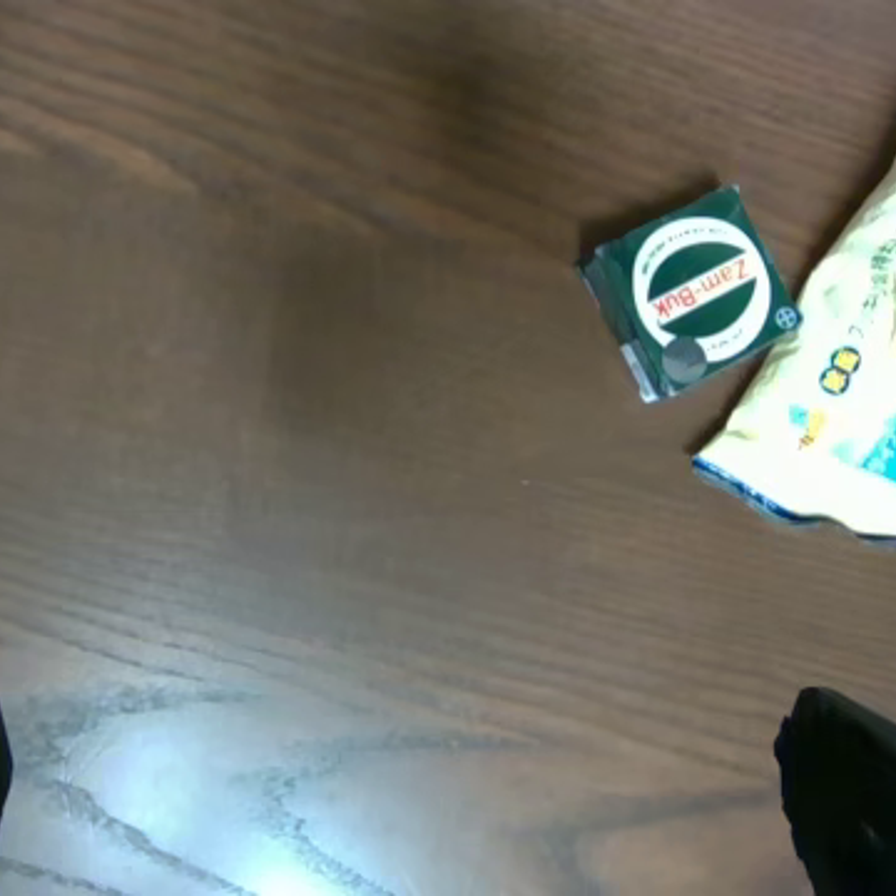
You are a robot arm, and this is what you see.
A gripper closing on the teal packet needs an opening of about seven centimetres.
